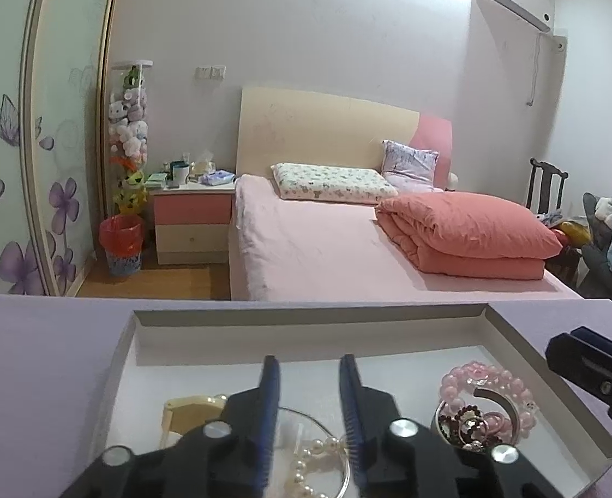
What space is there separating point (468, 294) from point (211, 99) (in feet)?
5.788

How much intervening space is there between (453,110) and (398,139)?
1.872 feet

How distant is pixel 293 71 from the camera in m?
1.905

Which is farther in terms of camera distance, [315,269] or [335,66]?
[335,66]

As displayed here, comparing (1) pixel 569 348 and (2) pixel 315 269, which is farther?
(2) pixel 315 269

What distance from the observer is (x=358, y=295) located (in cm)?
96.9

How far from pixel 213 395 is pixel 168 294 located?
154.5 centimetres

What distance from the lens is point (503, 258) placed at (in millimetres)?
1151

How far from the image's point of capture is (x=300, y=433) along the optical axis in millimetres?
186

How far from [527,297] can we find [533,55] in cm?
249.9

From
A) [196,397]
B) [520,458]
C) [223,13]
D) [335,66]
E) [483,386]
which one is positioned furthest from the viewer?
[335,66]

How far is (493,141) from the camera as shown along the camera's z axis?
2374 mm

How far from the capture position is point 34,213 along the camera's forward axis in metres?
1.059

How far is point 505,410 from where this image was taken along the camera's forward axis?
0.637 feet

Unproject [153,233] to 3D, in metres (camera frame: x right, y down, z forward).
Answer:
(-0.932, -0.108, 1.906)

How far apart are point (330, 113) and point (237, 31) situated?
80.1 cm

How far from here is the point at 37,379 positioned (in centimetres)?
18.0

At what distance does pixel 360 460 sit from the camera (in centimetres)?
6.7

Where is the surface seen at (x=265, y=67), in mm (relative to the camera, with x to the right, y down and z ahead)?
(-251, -1130, 1858)

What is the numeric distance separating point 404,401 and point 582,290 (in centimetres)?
220.4

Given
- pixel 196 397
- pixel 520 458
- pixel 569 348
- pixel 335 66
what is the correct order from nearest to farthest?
pixel 520 458 → pixel 569 348 → pixel 196 397 → pixel 335 66

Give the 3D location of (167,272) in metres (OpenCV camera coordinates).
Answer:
(-0.786, 0.122, 1.790)

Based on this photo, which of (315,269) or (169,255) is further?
(169,255)
